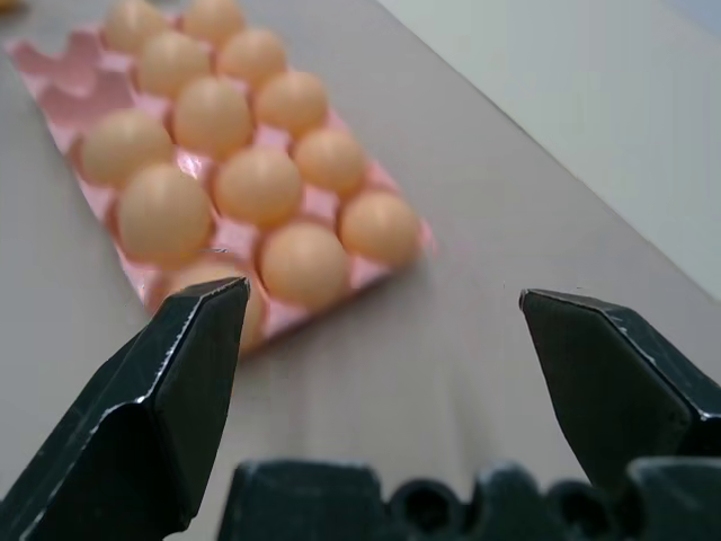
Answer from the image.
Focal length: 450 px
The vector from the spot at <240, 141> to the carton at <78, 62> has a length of 122 millimetres.
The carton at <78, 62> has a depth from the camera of 258 millimetres.
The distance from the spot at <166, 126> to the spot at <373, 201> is 114 millimetres.
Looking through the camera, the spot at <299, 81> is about 243 millimetres away.
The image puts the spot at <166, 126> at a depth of 227 millimetres.
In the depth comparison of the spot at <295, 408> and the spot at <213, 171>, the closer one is the spot at <295, 408>.
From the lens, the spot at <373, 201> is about 213 millimetres away.
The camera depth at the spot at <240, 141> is 227 millimetres.
